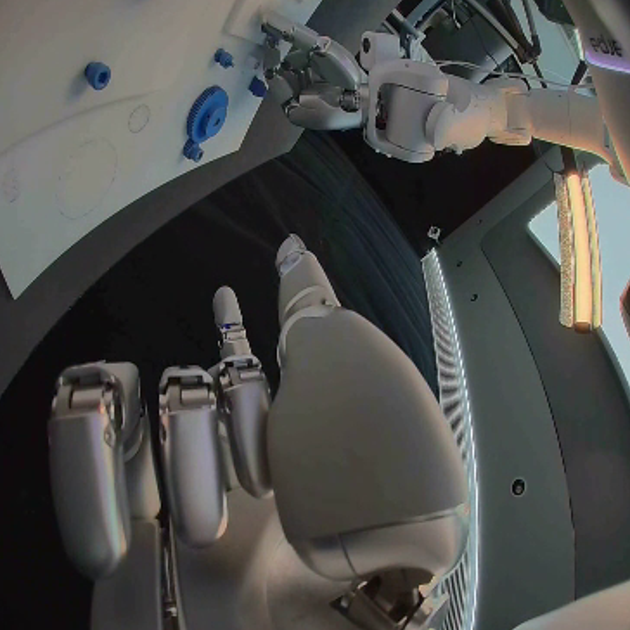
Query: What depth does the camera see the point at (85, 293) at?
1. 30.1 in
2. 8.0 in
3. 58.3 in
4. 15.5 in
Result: 2.
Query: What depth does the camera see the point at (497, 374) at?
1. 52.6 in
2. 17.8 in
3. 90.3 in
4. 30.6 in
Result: 1.
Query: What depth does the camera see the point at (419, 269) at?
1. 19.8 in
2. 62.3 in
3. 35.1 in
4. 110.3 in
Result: 4.
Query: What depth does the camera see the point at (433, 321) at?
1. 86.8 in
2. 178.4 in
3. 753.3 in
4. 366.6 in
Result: 1.
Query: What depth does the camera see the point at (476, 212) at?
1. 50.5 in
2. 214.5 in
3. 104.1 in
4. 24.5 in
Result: 3.
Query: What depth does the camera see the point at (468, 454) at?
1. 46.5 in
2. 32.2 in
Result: 1.
